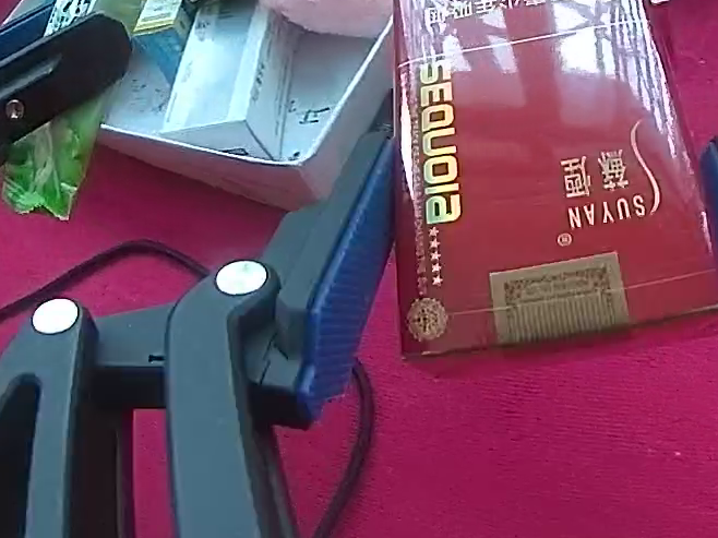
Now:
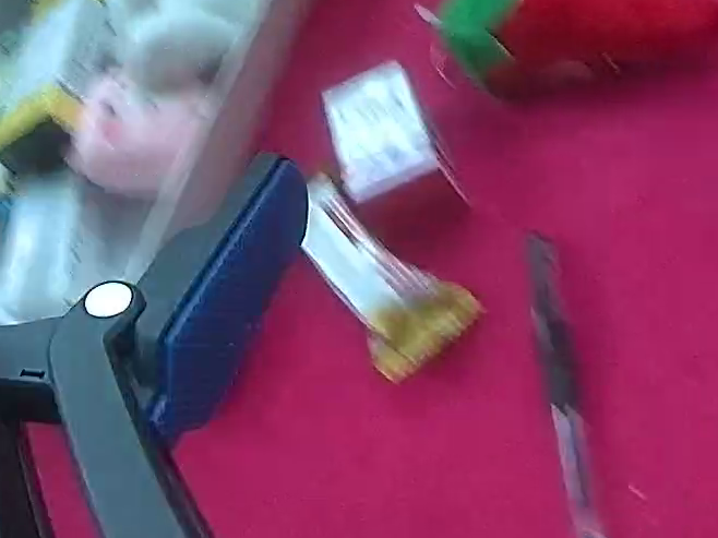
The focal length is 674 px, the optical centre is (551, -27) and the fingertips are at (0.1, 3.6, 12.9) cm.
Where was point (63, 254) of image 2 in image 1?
[243, 84]
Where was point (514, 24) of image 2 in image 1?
out of view
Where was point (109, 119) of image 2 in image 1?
out of view
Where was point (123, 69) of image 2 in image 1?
out of view
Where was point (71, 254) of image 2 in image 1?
[252, 85]
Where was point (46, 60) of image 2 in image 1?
out of view
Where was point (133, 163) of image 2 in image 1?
out of view
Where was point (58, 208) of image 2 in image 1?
[241, 42]
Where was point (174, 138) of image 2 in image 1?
out of view
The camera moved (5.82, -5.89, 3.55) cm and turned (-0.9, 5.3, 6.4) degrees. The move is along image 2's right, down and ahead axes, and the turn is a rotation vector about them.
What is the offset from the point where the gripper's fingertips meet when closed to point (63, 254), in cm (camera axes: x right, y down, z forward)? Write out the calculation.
Same point in image 1: (243, 84)
Lens distortion: too large to triangulate
Estimated depth ≈ 20.2 cm
Right of the camera ≈ -19.7 cm
Down from the camera ≈ 11.4 cm
Offset = (right, down, depth) - fingertips = (-19.7, 11.4, 20.2) - (0.1, 3.6, 12.9) = (-19.8, 7.8, 7.3) cm
Between the fingers? no
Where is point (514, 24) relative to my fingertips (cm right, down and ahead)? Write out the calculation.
Same point in image 1: out of view, so can't triangulate
Estimated depth ≈ 23.8 cm
Right of the camera = (x - centre x) × depth / focal length = (514 - 551) × 23.8 / 674 = -1.3 cm
Down from the camera = (y - centre y) × depth / focal length = (24 - (-27)) × 23.8 / 674 = 1.8 cm
Offset = (right, down, depth) - fingertips = (-1.3, 1.8, 23.8) - (0.1, 3.6, 12.9) = (-1.4, -1.8, 10.9) cm
Between the fingers? no
